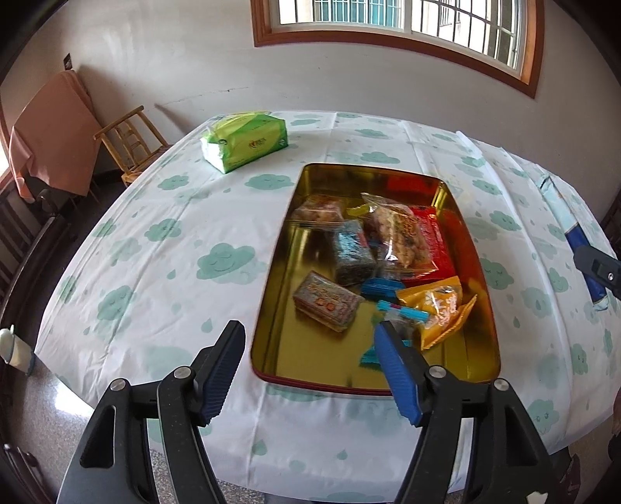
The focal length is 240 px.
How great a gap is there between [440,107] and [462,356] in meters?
1.28

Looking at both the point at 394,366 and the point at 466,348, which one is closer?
the point at 394,366

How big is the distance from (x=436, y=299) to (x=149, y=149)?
1.80 m

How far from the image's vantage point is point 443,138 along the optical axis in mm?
459

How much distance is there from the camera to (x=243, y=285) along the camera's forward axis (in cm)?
22.6

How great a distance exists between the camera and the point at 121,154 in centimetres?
106.2

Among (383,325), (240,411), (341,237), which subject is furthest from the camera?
(341,237)

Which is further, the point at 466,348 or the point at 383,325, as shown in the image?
the point at 466,348

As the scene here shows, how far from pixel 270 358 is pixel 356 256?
11.3cm

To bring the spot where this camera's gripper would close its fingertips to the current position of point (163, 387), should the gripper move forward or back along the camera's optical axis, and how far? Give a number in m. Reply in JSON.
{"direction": "back", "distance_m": 0.069}

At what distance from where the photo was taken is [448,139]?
1.505 ft

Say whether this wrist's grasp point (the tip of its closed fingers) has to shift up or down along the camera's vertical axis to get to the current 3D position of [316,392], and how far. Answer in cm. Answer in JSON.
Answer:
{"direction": "down", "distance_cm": 6.5}

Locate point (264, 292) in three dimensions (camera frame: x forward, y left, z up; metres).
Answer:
(0.162, 0.031, -0.020)

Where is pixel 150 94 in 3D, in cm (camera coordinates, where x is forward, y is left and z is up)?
(103.5, 107.3, 114.4)

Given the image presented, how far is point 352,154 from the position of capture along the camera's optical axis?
0.38 m

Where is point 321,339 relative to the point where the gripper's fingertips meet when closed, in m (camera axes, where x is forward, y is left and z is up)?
(0.061, -0.010, -0.029)

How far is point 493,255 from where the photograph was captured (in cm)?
23.9

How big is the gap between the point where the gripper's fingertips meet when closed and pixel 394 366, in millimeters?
56

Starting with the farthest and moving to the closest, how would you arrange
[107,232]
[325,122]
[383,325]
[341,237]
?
1. [325,122]
2. [107,232]
3. [341,237]
4. [383,325]

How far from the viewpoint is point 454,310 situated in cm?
15.6

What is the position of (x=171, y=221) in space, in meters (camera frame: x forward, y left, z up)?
(0.292, 0.194, 0.059)

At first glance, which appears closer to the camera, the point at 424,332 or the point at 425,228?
the point at 424,332

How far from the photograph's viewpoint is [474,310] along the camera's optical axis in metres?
0.17

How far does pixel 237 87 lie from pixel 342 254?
1.35 metres

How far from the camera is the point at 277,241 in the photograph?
0.621 ft

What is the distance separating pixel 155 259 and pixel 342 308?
0.753ft

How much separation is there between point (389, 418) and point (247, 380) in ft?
0.38
